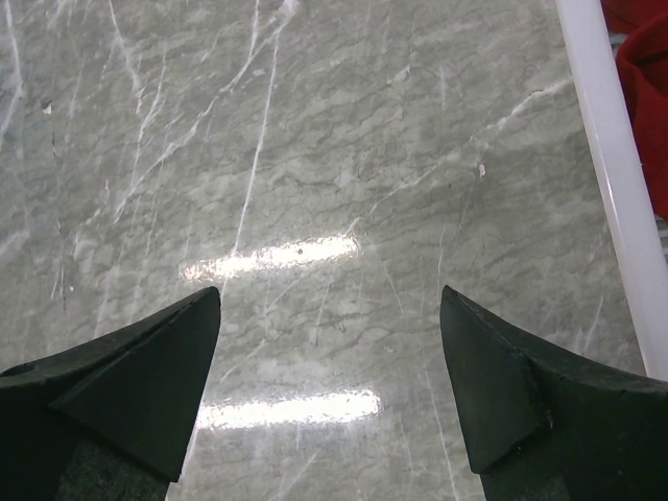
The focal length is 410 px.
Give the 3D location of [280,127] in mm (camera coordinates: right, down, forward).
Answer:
(-44, -86, 292)

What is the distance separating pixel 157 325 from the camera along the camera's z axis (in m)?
0.105

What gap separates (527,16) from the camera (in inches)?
9.93

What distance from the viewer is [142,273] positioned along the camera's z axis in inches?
12.41

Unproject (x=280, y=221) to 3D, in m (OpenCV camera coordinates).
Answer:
(-0.043, -0.019, 0.287)

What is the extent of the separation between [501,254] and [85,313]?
31.8 cm

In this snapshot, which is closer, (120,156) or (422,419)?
(422,419)

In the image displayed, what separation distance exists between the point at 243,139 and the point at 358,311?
0.491 feet

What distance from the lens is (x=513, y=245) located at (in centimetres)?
24.5

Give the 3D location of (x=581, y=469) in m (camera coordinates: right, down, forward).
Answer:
(0.038, 0.035, 0.064)

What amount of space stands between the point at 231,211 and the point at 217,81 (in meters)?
0.101

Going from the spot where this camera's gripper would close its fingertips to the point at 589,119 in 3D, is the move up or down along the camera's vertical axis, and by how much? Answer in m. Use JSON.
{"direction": "up", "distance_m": 0.065}

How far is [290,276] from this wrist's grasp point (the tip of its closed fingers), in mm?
136

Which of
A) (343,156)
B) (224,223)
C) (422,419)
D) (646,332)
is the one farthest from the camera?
(224,223)

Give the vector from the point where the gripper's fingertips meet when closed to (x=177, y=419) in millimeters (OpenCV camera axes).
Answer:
(-41, 29, -35)

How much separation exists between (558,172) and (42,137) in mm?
409

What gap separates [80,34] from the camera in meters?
0.350

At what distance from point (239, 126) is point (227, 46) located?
6.5 cm

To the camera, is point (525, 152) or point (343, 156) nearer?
point (525, 152)

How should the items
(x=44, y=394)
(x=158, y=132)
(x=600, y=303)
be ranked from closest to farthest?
1. (x=44, y=394)
2. (x=600, y=303)
3. (x=158, y=132)

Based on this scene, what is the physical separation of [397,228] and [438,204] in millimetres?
30

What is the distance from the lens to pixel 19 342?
0.344m

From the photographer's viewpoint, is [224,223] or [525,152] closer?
[525,152]

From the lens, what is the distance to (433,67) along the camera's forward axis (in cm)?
26.6

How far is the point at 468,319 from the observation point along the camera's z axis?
116mm

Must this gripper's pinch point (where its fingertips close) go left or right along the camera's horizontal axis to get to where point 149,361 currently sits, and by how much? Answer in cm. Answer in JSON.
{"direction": "left", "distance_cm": 4.1}

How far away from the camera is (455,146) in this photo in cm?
25.9
